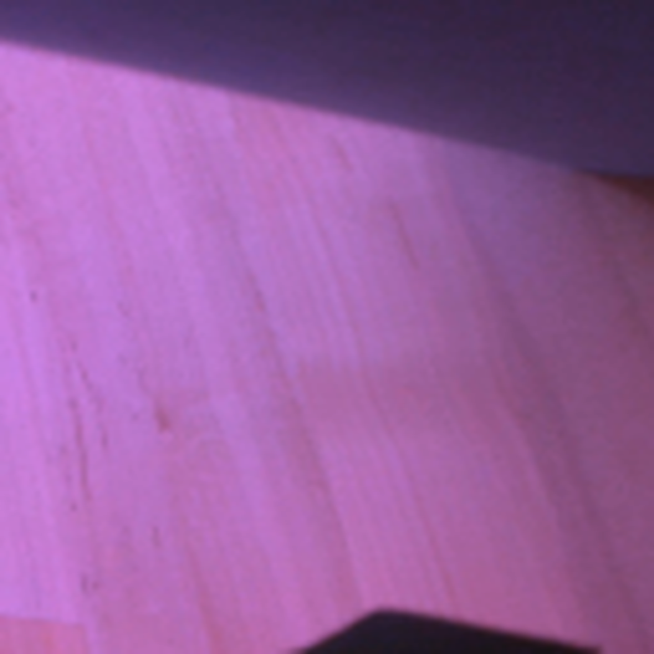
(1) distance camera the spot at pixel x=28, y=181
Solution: 166 mm
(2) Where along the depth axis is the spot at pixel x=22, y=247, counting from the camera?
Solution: 168 mm
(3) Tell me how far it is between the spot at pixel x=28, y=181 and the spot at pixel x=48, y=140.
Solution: 12 mm
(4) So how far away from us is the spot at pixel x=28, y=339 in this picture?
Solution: 169 mm
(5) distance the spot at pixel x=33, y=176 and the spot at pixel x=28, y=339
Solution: 43 mm
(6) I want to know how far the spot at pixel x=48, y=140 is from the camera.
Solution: 162 mm
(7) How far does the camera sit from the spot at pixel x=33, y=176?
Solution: 165 mm
